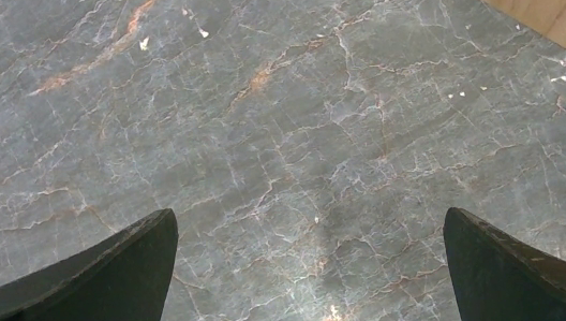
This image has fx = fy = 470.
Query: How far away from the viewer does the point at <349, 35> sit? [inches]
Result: About 12.3 in
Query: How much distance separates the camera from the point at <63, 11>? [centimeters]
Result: About 37.7 cm
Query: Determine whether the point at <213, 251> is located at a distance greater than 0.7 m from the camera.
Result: No
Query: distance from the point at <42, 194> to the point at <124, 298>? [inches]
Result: About 11.1 in
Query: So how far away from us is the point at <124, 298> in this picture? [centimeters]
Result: About 10.9 cm
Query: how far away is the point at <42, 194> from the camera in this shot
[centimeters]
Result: About 35.4 cm
